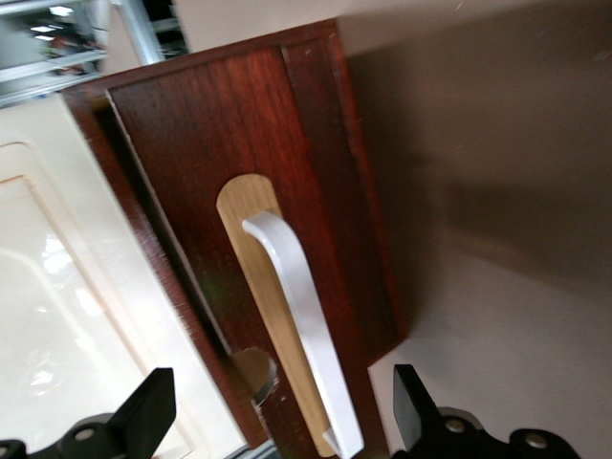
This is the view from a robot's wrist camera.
In the approach direction, what's the distance between the fingertips and the pale wood strip at pixel (x=251, y=206)?
Answer:
1.5 inches
How far should the fingers shift up or down, in the wrist frame, to be in line with the pale wood strip at pixel (x=251, y=206)?
Answer:
up 2.4 inches
Measure the sideways offset of the pale wood strip at pixel (x=251, y=206) from the jaws.
Answer:
left 0.7 inches
Is the gripper going to be short of the white bar handle at pixel (x=301, y=330) even after moving 2 inches in the direction it points? (yes/no)
Answer:
no
Please give the horizontal and the vertical move that line up the jaws with the white bar handle at pixel (x=301, y=330).
Answer:
right 0.3 inches; up 0.1 inches
